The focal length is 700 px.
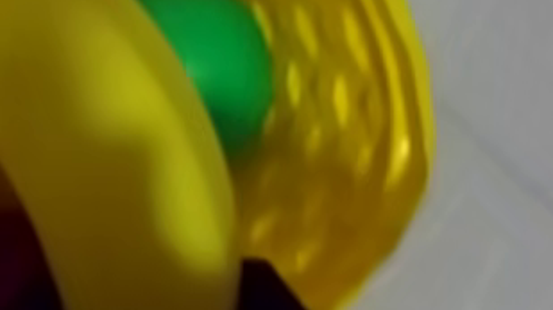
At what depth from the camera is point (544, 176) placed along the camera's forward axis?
0.343 metres

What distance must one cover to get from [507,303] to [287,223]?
193 millimetres

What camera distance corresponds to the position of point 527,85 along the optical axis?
32.3 cm

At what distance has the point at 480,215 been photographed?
0.327 meters

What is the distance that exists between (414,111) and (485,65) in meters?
0.147

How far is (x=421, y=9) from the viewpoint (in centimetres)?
28.5

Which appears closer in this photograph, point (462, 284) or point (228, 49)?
point (228, 49)

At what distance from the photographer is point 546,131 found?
1.103ft

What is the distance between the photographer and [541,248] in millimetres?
354

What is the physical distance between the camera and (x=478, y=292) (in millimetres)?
340

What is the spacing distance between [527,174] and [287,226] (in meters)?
0.175

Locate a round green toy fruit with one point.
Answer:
(201,51)

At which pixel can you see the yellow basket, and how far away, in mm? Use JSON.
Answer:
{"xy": [344, 24], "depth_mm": 186}

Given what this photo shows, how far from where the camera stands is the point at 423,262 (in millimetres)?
317

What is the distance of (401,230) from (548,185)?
19.3cm

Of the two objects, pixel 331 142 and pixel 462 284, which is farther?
pixel 462 284

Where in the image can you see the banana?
(76,149)

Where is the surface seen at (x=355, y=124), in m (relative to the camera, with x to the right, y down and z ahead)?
(0.023, -0.009, 0.201)

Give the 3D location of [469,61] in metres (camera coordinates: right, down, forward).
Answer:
(0.088, -0.041, 0.304)
